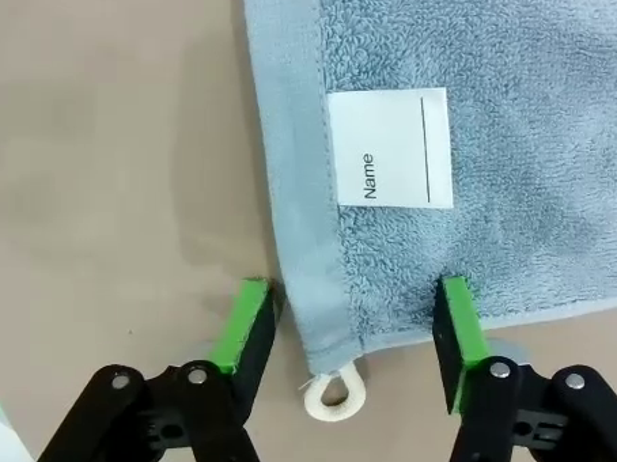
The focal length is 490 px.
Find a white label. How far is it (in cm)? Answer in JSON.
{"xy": [392, 150], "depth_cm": 13.1}
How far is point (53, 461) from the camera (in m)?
0.07
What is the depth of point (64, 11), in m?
0.12
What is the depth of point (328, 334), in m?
0.15
